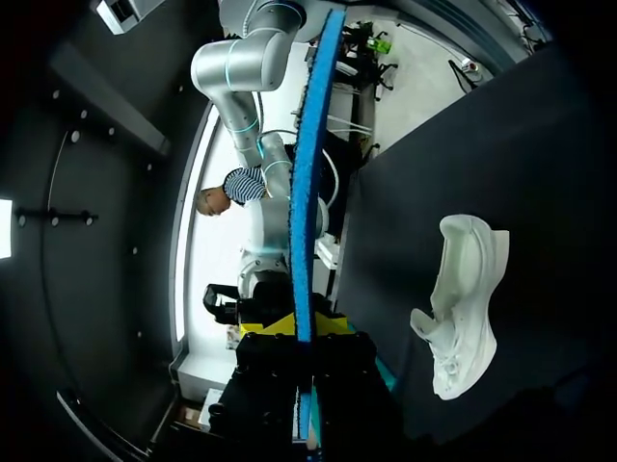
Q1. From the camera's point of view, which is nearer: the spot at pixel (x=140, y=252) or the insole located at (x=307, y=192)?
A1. the insole located at (x=307, y=192)

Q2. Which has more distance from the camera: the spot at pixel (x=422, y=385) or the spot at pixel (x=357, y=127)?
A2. the spot at pixel (x=357, y=127)

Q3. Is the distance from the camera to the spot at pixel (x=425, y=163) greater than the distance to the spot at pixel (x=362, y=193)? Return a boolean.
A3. false

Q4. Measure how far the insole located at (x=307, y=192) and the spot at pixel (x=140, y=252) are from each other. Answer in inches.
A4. 138.0in

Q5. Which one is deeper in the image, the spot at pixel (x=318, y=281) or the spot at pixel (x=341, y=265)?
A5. the spot at pixel (x=318, y=281)

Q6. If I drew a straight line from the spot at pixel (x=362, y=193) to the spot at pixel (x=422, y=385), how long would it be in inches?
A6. 28.6in

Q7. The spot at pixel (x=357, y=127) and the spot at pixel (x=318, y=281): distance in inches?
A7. 102.0in

